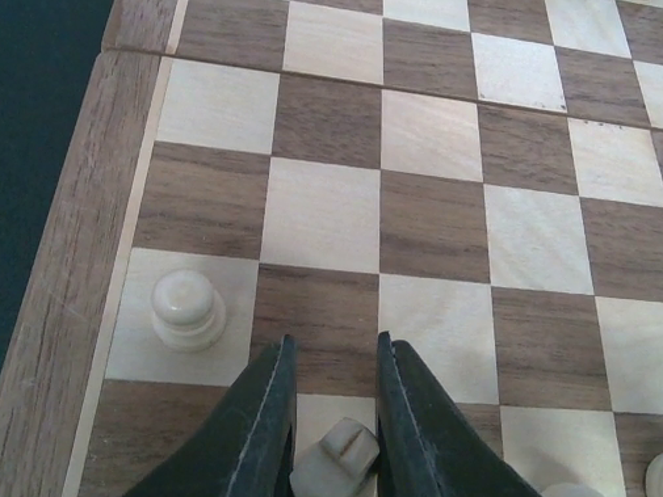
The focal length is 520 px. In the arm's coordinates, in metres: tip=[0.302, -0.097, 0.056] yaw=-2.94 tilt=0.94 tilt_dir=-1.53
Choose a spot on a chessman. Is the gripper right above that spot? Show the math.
Chessman: pixel (335, 459)
Where the gripper would land: (314, 385)
Offset right in the picture ≈ -0.002 m
Offset up in the picture ≈ -0.015 m
Picture right, in the arm's axes = (cos(yaw), sin(yaw)) = (cos(-2.94), sin(-2.94)) = (-0.980, -0.200)
Picture up, in the arm's axes = (-sin(yaw), cos(yaw)) = (0.200, -0.980)
Move = offset right × picture right + offset up × picture up = -0.002 × (-0.980, -0.200) + (-0.015) × (0.200, -0.980) = (-0.001, 0.015) m
Target = tip + move = (0.302, -0.097) + (-0.001, 0.015) = (0.301, -0.082) m
Length of the move = √((-0.001)² + 0.015²) = 0.015 m
Lined up (within 0.02 m)? 0.015 < 0.02, so yes
